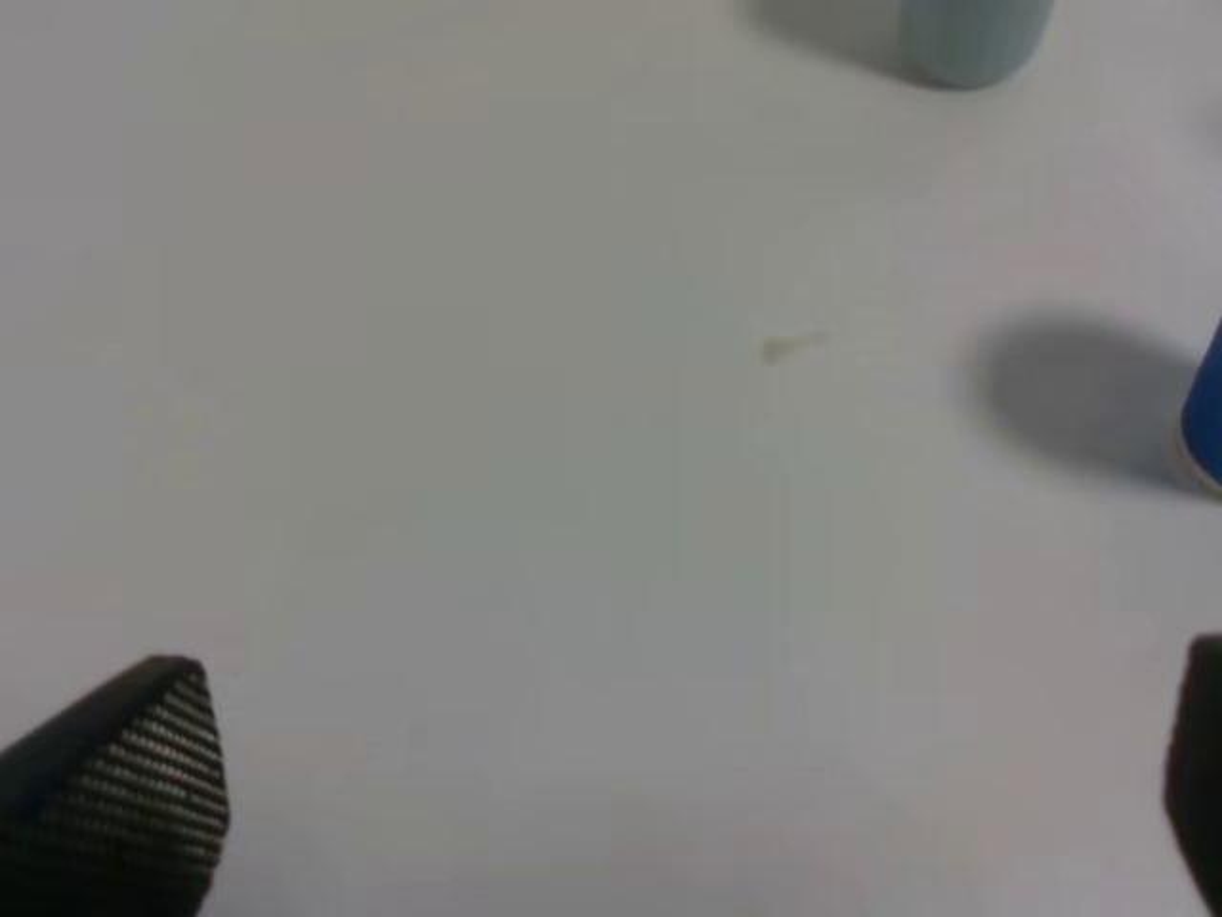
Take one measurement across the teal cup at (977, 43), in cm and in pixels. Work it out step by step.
Real size ≈ 5.6 cm
Endpoints: (904, 43), (1039, 43)
Size in the image = 1039 - 904 = 135 px
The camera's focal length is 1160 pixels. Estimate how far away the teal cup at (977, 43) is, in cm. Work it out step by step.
Distance from the camera = focal length × real size / size in the image = 1160 × 5.6 / 135 = 48.1 cm
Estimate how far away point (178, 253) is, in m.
0.487
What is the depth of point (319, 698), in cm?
36.5
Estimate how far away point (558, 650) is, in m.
0.373
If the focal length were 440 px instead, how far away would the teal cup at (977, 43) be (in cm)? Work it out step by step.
Distance from the camera = focal length × real size / size in the image = 440 × 5.6 / 135 = 18.3 cm
